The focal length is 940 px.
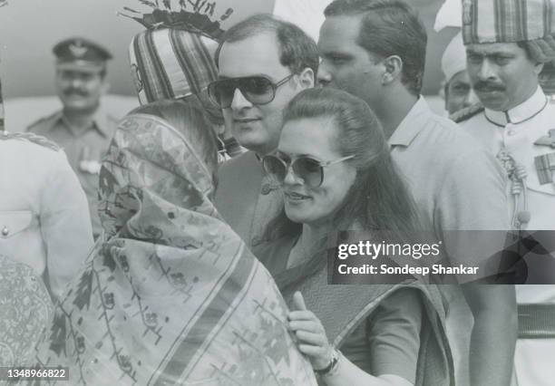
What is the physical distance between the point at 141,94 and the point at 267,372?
2.93ft

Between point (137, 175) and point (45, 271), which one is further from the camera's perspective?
point (45, 271)

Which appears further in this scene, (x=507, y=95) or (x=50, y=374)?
(x=507, y=95)

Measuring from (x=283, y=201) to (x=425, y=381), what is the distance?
527 millimetres

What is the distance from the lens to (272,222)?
2.25 metres

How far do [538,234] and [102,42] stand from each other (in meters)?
1.20

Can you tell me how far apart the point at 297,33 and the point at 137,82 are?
426mm

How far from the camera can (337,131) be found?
80.7 inches

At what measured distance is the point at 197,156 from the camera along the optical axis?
1.87 metres

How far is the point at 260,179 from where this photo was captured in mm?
2365

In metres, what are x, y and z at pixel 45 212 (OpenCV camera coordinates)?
(-0.59, 0.05, 2.42)

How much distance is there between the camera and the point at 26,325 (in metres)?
2.35

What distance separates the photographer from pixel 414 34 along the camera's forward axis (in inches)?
91.7

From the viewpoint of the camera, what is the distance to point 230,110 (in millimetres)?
2273

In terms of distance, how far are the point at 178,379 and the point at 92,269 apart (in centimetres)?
28

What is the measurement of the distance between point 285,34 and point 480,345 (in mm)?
900

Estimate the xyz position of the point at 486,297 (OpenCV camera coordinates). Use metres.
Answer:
(0.52, 0.26, 2.32)

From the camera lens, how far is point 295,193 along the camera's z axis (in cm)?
211

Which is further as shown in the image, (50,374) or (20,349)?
(20,349)

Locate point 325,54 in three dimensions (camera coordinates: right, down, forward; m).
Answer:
(0.12, -0.34, 2.31)

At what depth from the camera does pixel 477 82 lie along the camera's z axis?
2381 mm
